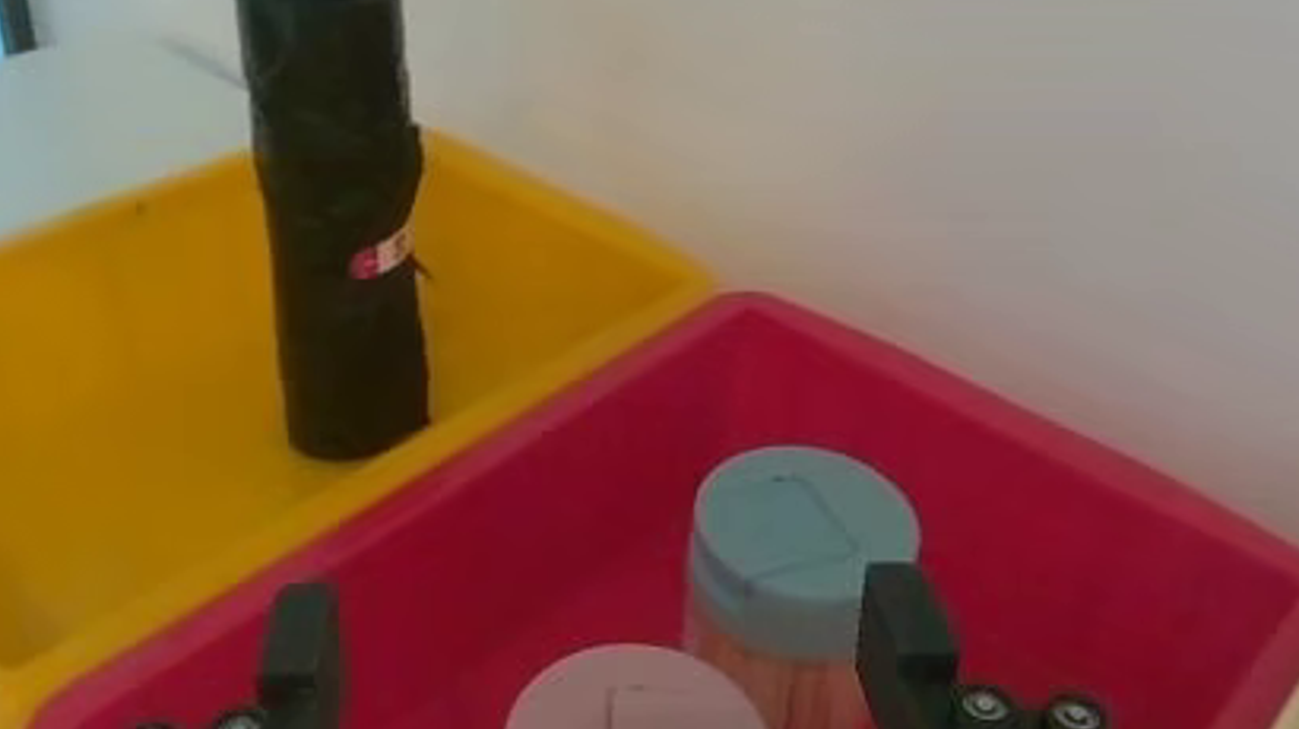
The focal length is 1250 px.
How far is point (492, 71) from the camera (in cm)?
48.7
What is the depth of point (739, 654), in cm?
26.3
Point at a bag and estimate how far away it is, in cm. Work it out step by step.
Location: (337, 204)
Endpoints: (265, 206), (419, 187)
Size in the image = √((419 - 265)² + (206 - 187)²) = 155 px
Actual size ≈ 4.4 cm
Distance = focal length · actual size / size in the image = 1250 · 4.4 / 155 = 35.5 cm
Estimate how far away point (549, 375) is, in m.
0.341
